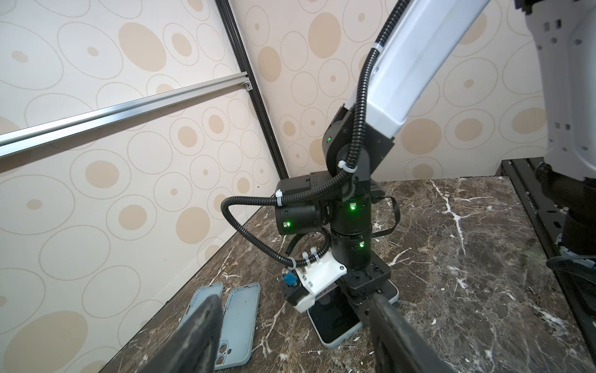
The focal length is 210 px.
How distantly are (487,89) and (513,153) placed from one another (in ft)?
0.565

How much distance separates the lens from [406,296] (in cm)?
34.4

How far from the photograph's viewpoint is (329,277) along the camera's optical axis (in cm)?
29.4

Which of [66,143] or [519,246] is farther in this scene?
[66,143]

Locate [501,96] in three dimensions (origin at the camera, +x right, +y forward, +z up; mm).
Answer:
(491, 496, 200)

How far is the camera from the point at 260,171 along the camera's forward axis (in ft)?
2.816

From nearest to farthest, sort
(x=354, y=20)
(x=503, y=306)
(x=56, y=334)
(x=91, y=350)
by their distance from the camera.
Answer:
(x=503, y=306) < (x=56, y=334) < (x=91, y=350) < (x=354, y=20)

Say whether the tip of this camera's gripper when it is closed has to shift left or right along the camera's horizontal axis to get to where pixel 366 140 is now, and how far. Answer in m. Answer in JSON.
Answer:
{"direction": "right", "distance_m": 0.076}

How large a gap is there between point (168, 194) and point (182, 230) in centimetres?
10.7

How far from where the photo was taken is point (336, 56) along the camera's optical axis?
2.072 feet

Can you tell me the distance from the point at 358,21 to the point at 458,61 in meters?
0.266

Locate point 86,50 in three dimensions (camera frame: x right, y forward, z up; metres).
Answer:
(-0.446, 0.446, 0.271)

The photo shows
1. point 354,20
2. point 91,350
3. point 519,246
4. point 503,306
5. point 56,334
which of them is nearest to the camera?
point 503,306

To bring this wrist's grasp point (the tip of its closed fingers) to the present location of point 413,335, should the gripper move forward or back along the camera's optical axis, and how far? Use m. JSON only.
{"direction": "back", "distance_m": 0.026}

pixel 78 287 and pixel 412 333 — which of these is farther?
pixel 78 287

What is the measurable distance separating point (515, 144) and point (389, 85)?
0.560m

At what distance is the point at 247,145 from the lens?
80.4 centimetres

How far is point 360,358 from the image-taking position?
29.4cm

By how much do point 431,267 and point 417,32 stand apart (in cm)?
34.8

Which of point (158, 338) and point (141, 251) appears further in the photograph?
point (141, 251)

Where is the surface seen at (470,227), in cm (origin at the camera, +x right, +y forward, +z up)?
(34.6, 41.1, -7.7)

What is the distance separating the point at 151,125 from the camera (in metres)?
0.546

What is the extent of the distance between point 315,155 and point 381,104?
0.630 meters

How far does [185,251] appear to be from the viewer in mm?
612

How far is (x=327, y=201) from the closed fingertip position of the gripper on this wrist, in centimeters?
17.9

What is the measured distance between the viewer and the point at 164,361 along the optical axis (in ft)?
0.195

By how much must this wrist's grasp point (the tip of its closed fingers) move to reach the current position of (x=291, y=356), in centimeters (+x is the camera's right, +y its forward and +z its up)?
(-0.5, 23.2, -19.8)
